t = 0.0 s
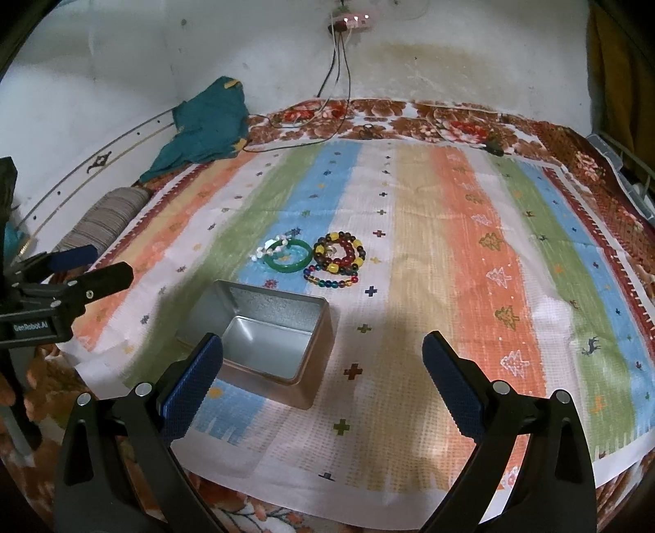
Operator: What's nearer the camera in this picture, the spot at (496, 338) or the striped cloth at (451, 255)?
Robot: spot at (496, 338)
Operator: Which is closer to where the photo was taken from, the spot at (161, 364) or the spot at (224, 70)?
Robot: spot at (161, 364)
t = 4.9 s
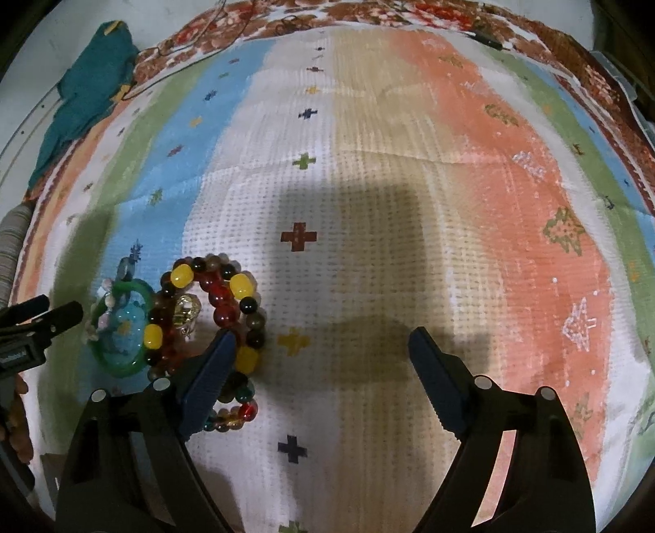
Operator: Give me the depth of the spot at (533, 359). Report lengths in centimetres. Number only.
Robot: 10.1
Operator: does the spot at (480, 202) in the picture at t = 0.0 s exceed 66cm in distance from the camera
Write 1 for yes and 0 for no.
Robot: 0
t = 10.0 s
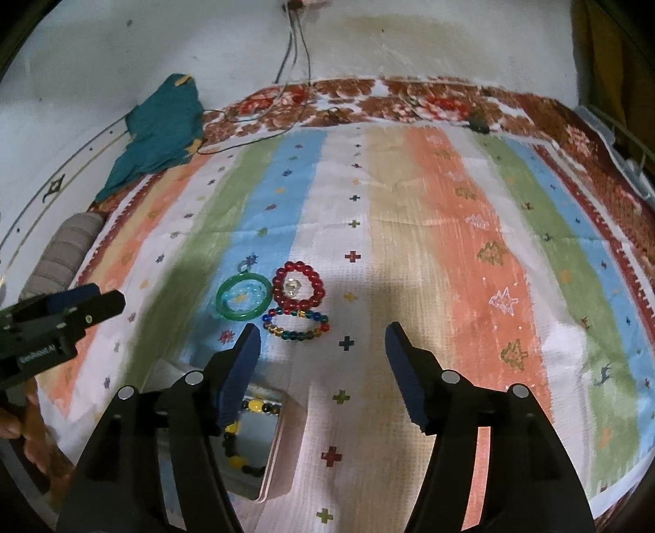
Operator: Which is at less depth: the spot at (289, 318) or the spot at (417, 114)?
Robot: spot at (289, 318)
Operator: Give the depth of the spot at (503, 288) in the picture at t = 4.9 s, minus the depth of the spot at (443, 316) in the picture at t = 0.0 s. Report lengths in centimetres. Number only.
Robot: -16.3
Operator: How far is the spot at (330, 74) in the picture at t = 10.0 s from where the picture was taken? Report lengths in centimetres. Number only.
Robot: 75.0
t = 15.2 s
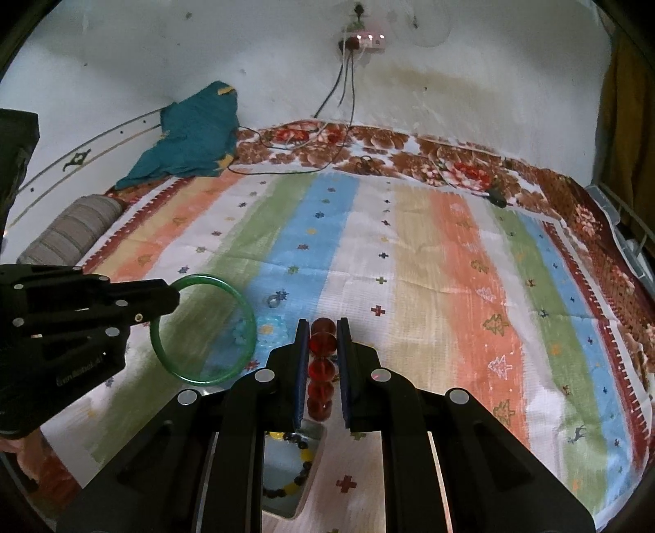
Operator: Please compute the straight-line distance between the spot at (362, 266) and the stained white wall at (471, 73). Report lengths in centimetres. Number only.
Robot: 89.3
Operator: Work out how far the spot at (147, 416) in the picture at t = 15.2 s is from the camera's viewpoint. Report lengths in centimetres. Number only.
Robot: 20.6
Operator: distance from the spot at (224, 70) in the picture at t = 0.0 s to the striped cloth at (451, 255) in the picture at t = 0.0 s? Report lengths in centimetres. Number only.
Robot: 129.5
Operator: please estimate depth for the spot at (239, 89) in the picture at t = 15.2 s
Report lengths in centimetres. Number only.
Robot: 86.8
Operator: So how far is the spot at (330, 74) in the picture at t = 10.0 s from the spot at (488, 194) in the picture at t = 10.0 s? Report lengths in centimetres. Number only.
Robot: 76.2
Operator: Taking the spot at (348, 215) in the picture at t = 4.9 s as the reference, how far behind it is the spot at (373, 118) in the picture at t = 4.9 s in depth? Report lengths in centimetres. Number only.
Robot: 3.4
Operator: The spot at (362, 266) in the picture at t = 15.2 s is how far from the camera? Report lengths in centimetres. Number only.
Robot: 41.3
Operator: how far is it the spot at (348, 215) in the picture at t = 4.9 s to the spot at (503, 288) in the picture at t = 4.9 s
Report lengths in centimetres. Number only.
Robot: 10.2
